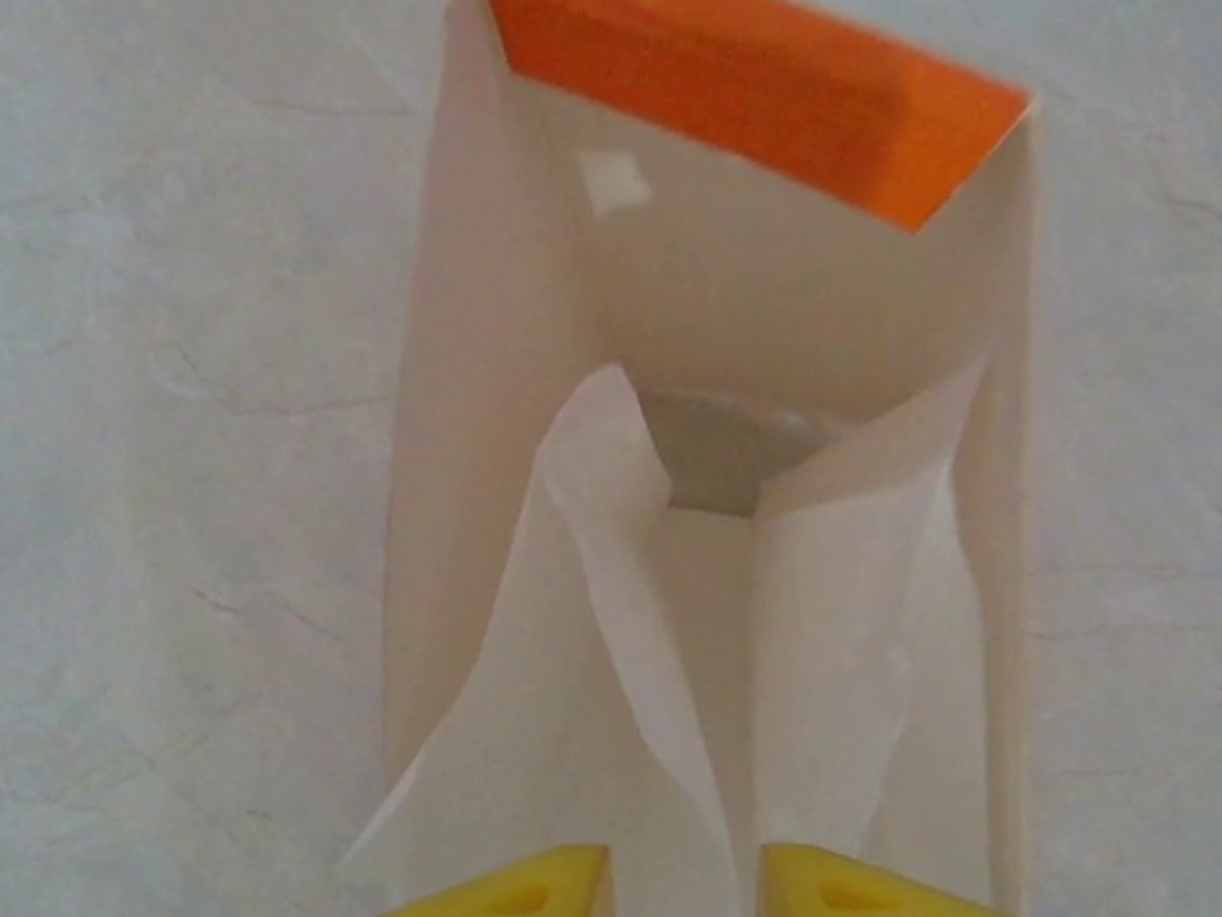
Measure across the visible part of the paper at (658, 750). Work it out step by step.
Actual size ≈ 11.3 cm
Edges: (418, 752), (982, 748)
Size in pixels = √((982 − 418)² + (752 − 748)²) = 564 px
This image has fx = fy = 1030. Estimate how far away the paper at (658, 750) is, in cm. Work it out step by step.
Depth = focal length × actual size / size in pixels = 1030 × 11.3 / 564 = 20.6 cm
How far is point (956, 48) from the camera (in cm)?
23.9
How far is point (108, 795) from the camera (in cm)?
19.0
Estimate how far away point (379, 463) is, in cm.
20.7
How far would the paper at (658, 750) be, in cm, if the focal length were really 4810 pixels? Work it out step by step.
Depth = focal length × actual size / size in pixels = 4810 × 11.3 / 564 = 96.4 cm
